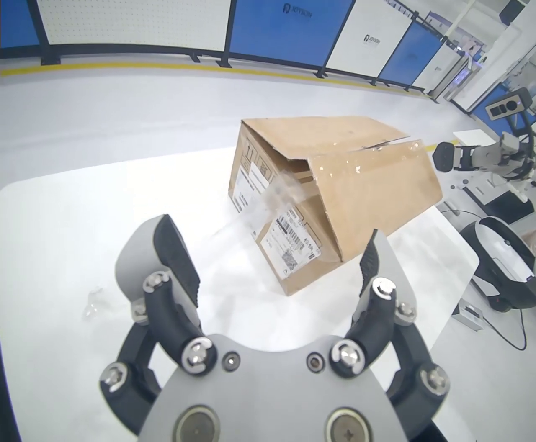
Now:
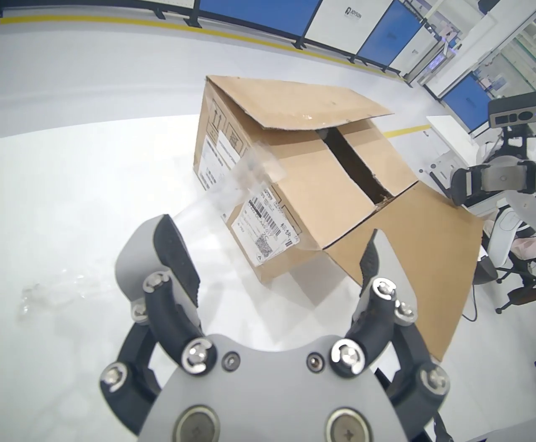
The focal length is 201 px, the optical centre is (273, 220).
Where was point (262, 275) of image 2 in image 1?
[288, 288]
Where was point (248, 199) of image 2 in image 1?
[275, 218]
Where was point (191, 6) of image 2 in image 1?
[222, 49]
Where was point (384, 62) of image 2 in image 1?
[406, 82]
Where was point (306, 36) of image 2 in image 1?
[327, 65]
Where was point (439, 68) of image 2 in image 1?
[466, 82]
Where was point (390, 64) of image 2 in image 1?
[413, 83]
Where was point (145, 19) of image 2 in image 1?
[183, 63]
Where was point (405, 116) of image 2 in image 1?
[433, 132]
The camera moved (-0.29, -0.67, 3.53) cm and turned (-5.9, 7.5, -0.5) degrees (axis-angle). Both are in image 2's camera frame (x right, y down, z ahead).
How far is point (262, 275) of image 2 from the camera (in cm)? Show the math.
Same point in image 1: (288, 288)
Lens distortion: small
With the camera's turn undone = (288, 288) rotated by (5.9, -7.5, 0.5) degrees = (261, 266)
Shift in y = 266 − 275 = -9 px, too small to triangulate
Depth ≈ 29.5 cm
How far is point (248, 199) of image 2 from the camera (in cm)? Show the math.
Same point in image 1: (275, 218)
Lens distortion: small
With the camera's turn undone = (275, 218) rotated by (5.9, -7.5, 0.5) degrees = (249, 197)
Shift in y = 197 − 199 = -2 px, too small to triangulate
Depth ≈ 24.5 cm
